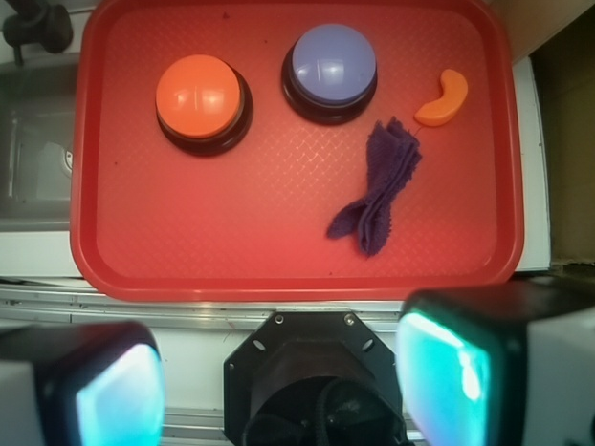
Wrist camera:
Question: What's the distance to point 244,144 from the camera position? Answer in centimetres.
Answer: about 29.6 centimetres

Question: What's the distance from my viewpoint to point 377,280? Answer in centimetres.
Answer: about 29.3 centimetres

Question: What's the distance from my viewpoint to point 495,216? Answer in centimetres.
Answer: about 30.5 centimetres

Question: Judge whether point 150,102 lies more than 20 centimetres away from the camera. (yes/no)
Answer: yes

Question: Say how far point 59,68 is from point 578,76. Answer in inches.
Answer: about 20.1 inches

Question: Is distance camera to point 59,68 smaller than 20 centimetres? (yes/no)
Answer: no

